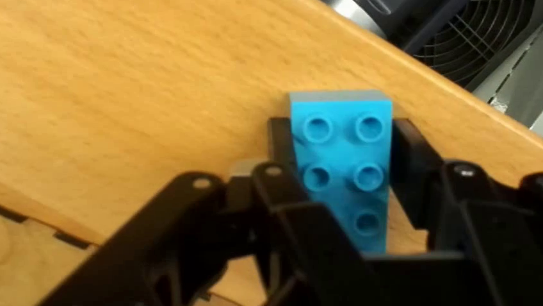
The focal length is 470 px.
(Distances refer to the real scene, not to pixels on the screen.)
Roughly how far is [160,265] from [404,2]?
0.244 m

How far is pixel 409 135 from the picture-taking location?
0.155 meters

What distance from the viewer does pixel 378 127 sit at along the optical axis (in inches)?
6.28

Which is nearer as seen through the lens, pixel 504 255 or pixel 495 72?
pixel 504 255

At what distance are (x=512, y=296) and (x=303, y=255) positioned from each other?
35 mm

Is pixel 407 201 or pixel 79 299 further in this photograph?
pixel 407 201

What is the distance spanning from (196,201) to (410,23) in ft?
0.784

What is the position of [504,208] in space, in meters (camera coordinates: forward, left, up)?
(0.105, -0.051, -0.012)

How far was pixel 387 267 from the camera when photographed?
9.5 centimetres

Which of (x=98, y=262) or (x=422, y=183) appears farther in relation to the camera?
(x=422, y=183)

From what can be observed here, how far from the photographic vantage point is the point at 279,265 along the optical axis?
102 mm

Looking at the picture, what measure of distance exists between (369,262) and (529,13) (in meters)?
0.307

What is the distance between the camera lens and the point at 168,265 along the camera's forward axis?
0.315ft

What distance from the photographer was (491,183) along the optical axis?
12.5 centimetres

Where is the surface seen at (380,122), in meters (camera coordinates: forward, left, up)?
(0.158, -0.036, 0.010)

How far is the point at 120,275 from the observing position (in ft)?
0.287

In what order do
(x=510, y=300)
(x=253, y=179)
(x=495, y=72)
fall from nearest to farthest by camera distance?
(x=510, y=300), (x=253, y=179), (x=495, y=72)

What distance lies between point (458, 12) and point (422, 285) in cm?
27.7

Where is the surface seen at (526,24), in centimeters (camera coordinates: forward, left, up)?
(33.2, -18.0, 9.1)

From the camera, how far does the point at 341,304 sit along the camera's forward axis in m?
0.075

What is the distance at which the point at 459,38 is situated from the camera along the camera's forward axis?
329 mm

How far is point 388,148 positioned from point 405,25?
6.52 inches

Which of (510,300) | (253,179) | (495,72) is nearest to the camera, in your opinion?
(510,300)
